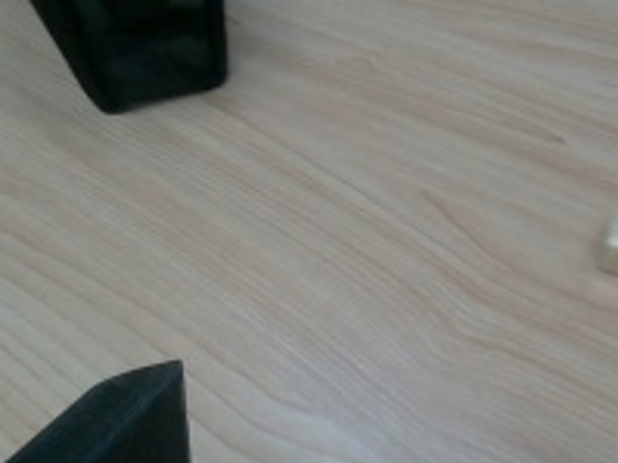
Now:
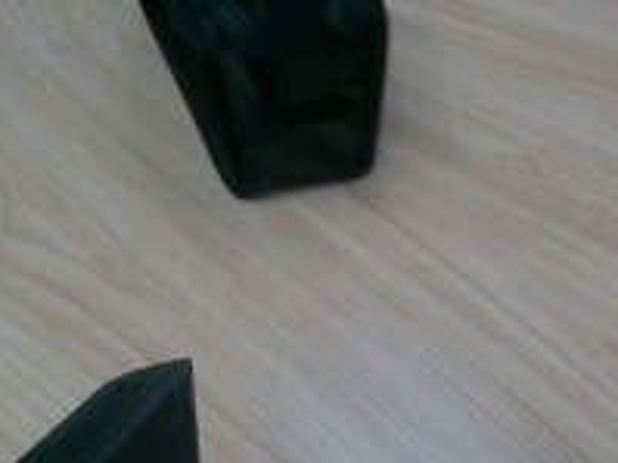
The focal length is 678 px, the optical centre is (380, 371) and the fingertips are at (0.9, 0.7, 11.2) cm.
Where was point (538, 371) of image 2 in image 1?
[361, 218]
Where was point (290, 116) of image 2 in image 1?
[138, 28]
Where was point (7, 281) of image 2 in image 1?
out of view
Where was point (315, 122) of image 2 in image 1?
[164, 37]
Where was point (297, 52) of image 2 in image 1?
out of view
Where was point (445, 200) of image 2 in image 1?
[290, 99]
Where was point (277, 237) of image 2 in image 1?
[140, 140]
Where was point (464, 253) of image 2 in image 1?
[303, 138]
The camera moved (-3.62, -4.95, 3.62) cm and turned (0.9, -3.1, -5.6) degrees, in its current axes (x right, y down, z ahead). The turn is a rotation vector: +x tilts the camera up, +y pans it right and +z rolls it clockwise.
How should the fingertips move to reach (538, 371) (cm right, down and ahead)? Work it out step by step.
Same point in image 1: (361, 218)
Lens distortion: small
Without the rotation = (361, 218) rotated by (-0.9, 3.1, 5.6) degrees = (412, 230)
Disparity in y = 230 - 371 = -141 px
Pixels from centre = 230 - 371 = -141 px
Depth = (focal length * move down - pixels from centre * move ahead) / disparity = (678 * (-4.95) - (-141) * 3.62) / (-141) = (-3356.1 - (-510.42)) / (-141) = -2845.68 / (-141) = 20.2 cm
Right of the camera = (x - centre x) * depth / focal length = (538 - 380) * 20.2 / 678 = 4.7 cm
Down from the camera = (y - centre y) * depth / focal length = (371 - 371) * 20.2 / 678 = 0.0 cm
From the fingertips = (right, down, depth) - fingertips = (4.7, 0.0, 20.2) - (0.9, 0.7, 11.2) = (3.8, -0.7, 9.0) cm
Is that point where the fingertips would close? no
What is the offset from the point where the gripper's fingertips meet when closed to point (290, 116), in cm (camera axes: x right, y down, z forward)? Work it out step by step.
Same point in image 1: (138, 28)
Lens distortion: small
Without the rotation = (138, 28) rotated by (-0.9, 3.1, 5.6) degrees = (213, 27)
Disparity in y = 27 - 116 = -89 px
Pixels from centre = 27 - 371 = -344 px
Depth = (focal length * move down - pixels from centre * move ahead) / disparity = (678 * (-4.95) - (-344) * 3.62) / (-89) = (-3356.1 - (-1245.28)) / (-89) = -2110.82 / (-89) = 23.7 cm
Right of the camera = (x - centre x) * depth / focal length = (290 - 380) * 23.7 / 678 = -3.1 cm
Down from the camera = (y - centre y) * depth / focal length = (116 - 371) * 23.7 / 678 = -8.9 cm
From the fingertips = (right, down, depth) - fingertips = (-3.1, -8.9, 23.7) - (0.9, 0.7, 11.2) = (-4.0, -9.6, 12.5) cm
Is that point where the fingertips would close? no
